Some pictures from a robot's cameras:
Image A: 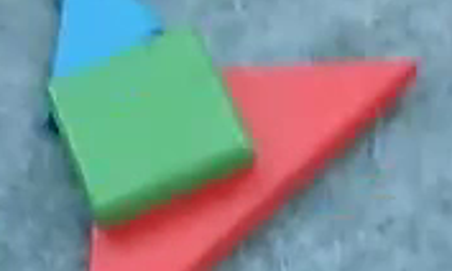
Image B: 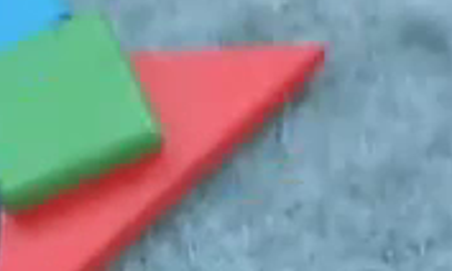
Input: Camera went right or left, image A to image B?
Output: right
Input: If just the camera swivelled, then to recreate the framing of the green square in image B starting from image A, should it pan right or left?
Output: right
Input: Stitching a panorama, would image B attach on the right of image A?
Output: yes
